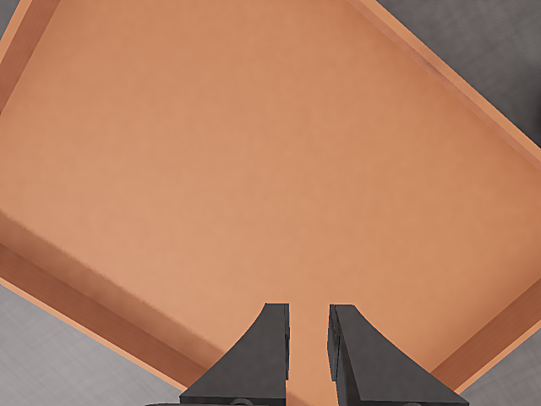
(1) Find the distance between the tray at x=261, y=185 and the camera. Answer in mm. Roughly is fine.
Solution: 229 millimeters
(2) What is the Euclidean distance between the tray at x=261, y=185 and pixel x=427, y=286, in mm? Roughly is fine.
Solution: 114 millimeters
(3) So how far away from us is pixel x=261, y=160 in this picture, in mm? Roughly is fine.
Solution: 224 millimeters
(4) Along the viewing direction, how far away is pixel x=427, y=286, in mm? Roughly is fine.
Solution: 248 millimeters
